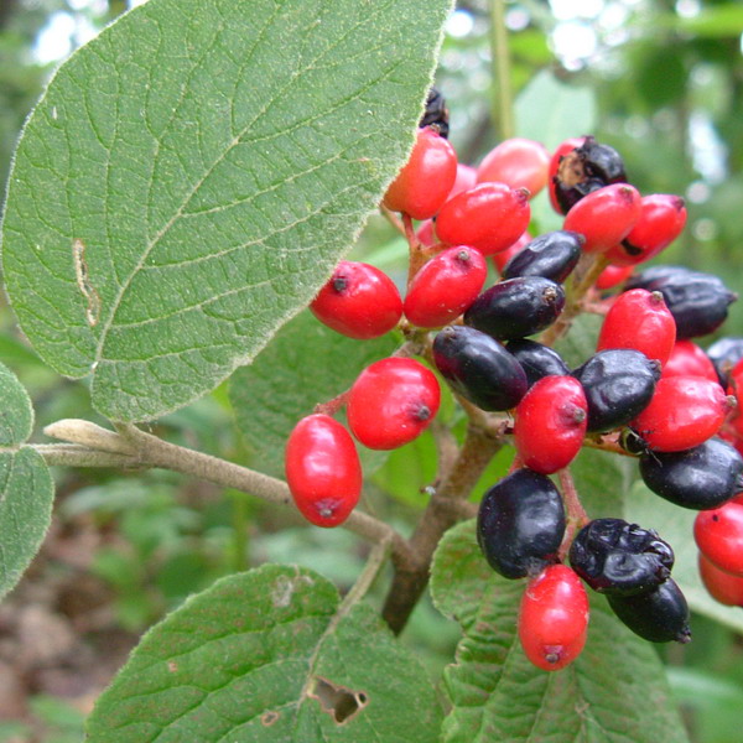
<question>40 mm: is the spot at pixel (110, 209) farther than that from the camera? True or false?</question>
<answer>true</answer>
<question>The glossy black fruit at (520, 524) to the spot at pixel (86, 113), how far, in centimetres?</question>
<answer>4.1</answer>
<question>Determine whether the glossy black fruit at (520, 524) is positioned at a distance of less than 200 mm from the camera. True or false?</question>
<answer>true</answer>
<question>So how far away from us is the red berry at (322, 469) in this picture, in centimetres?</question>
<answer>9.1</answer>
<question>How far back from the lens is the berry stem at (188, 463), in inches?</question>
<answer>3.8</answer>
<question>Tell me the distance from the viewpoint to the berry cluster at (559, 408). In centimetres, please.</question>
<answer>8.9</answer>
